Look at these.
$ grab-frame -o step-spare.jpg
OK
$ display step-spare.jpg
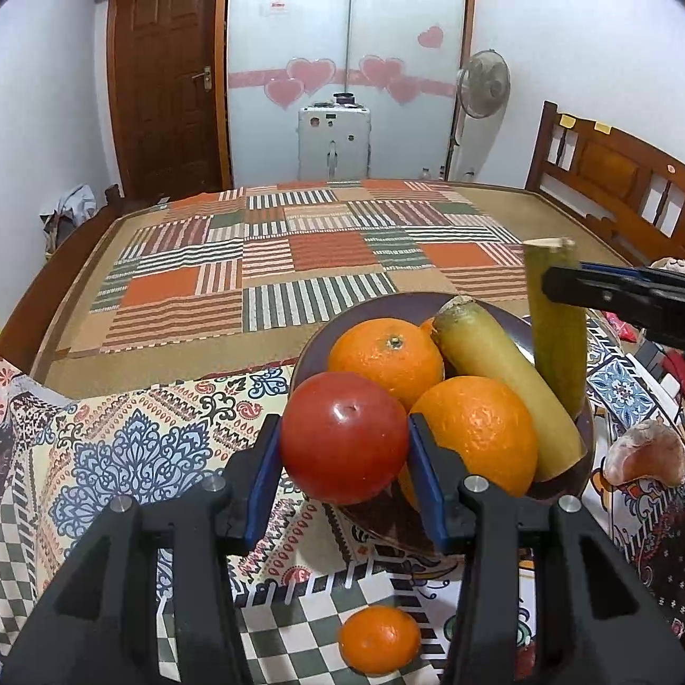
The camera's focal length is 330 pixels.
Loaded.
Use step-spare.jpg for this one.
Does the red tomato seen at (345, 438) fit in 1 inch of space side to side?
No.
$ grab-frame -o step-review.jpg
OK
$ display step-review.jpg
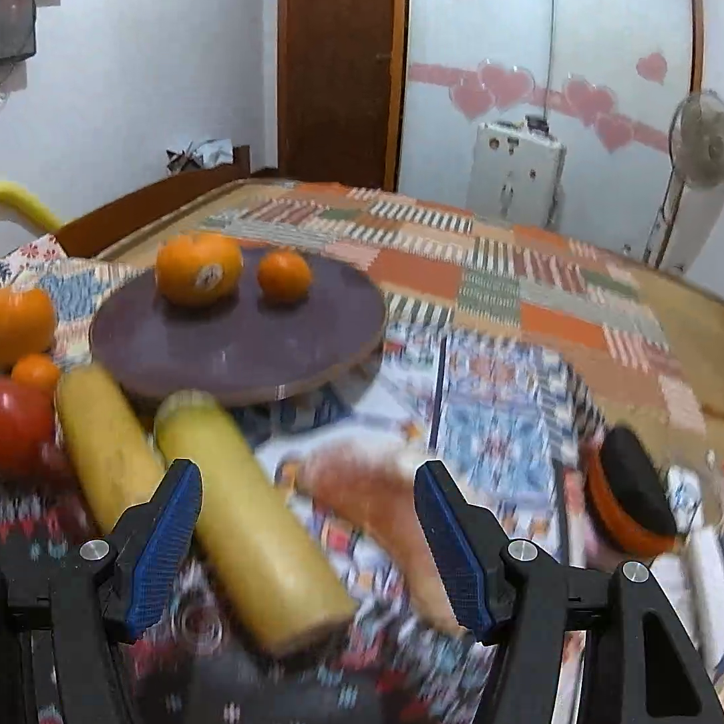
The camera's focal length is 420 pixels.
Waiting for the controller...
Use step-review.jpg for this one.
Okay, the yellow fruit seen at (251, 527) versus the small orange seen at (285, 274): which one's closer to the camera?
The yellow fruit is closer.
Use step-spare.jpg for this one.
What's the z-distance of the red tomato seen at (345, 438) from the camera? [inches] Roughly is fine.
4 inches from the camera.
